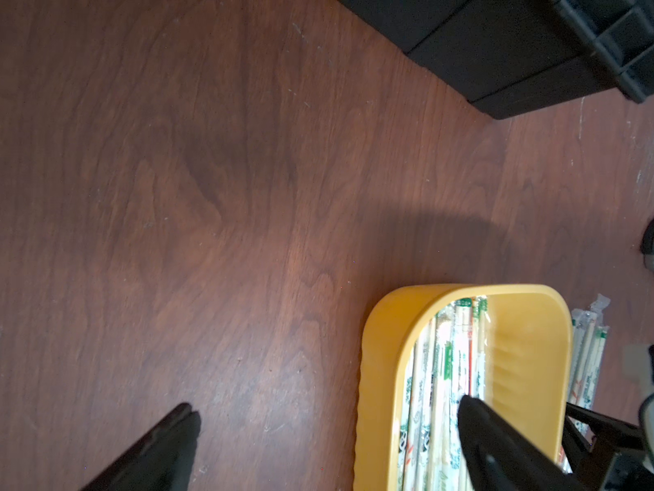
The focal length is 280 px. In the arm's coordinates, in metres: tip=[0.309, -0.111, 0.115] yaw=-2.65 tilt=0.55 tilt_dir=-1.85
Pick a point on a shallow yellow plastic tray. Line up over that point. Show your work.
Shallow yellow plastic tray: at (529, 348)
Going straight down, the gripper lands at: (274, 315)
Error right in the picture ~ 0.210 m
Error up in the picture ~ -0.041 m
Picture right, in the arm's axes = (cos(yaw), sin(yaw)) = (cos(-2.65), sin(-2.65)) = (-0.882, -0.472)
Picture up, in the arm's axes = (-sin(yaw), cos(yaw)) = (0.472, -0.882)
Move = error right * picture right + error up * picture up = 0.210 * (-0.882, -0.472) + (-0.041) * (0.472, -0.882) = (-0.205, -0.063) m
Goal = tip + move = (0.309, -0.111) + (-0.205, -0.063) = (0.104, -0.174) m
Distance to move = sqrt((-0.205)**2 + (-0.063)**2) = 0.214 m
Lined up before moving (within 0.02 m)? 0.214 >= 0.02, so no
